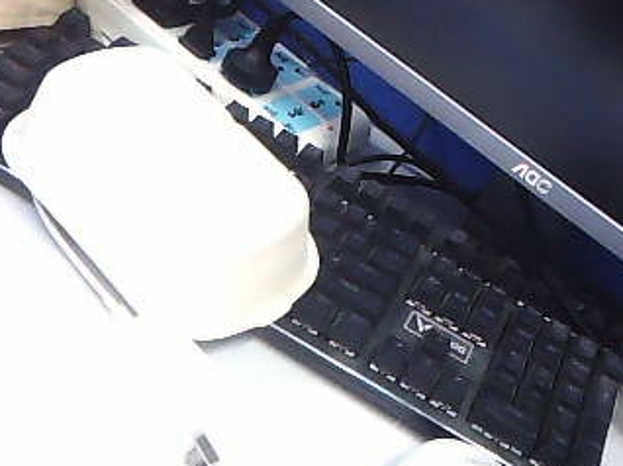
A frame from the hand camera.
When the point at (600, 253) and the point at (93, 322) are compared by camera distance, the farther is the point at (600, 253).
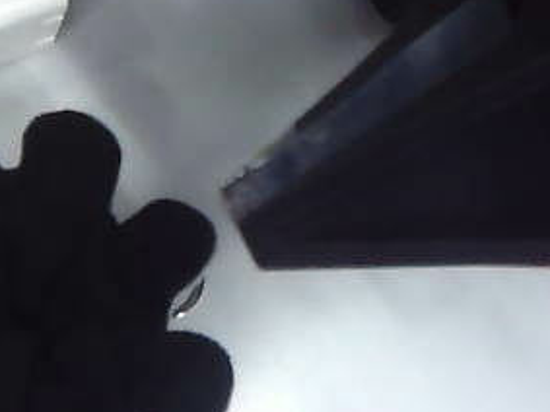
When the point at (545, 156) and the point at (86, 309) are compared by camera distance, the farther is the point at (86, 309).
